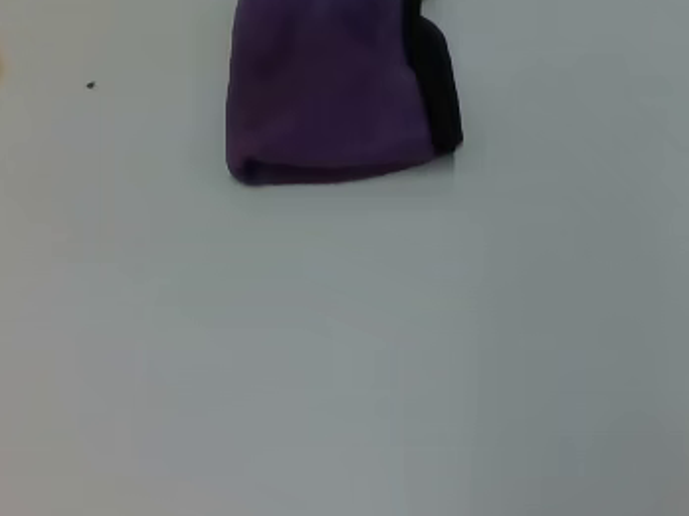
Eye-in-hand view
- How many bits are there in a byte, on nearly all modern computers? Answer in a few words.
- Eight bits
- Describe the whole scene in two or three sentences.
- A dark purple piece of fabric, which looks folded, lies at the top of the view with a black strip along its right side. The rest of the view is mostly a plain, pale grey surface. There is a tiny dark speck at the upper left and a bit of something orange at the left edge.
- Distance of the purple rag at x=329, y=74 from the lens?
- 575 mm
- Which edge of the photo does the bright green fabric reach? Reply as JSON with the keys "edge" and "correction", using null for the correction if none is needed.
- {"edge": "top", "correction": "The fabric is dark purple, not bright green."}
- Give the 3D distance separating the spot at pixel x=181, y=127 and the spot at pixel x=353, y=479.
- 196 mm
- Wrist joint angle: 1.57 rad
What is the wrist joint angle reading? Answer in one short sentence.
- The wrist joint angle is 1.57 rad.
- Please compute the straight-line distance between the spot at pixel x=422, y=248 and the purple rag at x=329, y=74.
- 99 mm
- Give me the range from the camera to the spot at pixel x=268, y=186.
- 565 mm
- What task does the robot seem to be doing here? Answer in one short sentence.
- It seems to be handling or folding a piece of cloth, though the photo alone doesn't make this certain.
